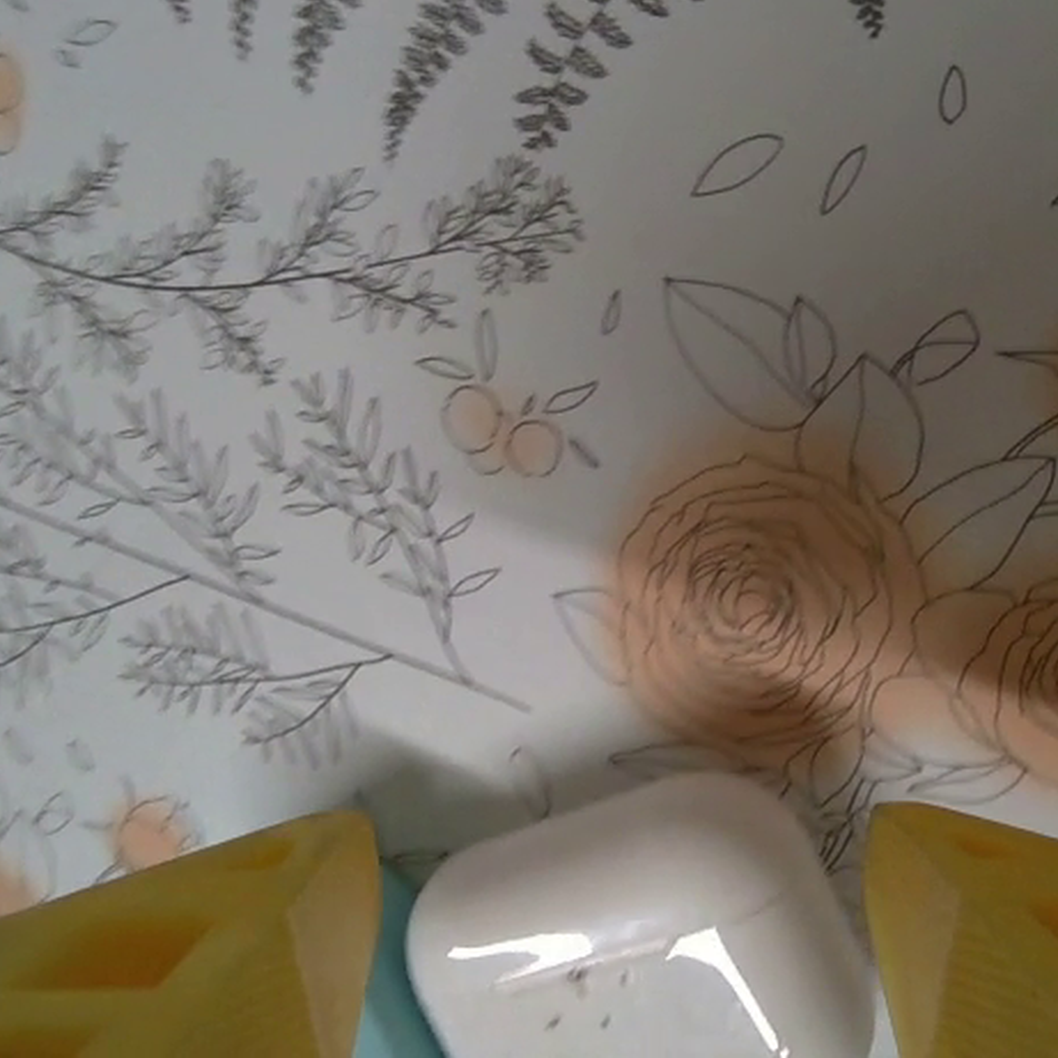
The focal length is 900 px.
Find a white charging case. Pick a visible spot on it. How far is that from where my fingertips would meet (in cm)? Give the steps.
Where the fingertips would meet: pixel (621, 847), depth ~ 9.3 cm
White charging case: pixel (662, 919), depth ~ 10.3 cm
Ahead = object depth - fingertip depth = 10.3 - 9.3 = 1.0 cm
Right of the fingertips ~ 0.5 cm
Down from the fingertips ~ 1.2 cm
Total distance = sqrt(ahead**2 + right**2 + down**2) = sqrt(1.0**2 + 0.5**2 + 1.2**2) = 1.6 cm
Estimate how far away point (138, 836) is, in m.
0.161
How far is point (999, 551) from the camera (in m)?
0.110
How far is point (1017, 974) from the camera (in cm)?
6.1
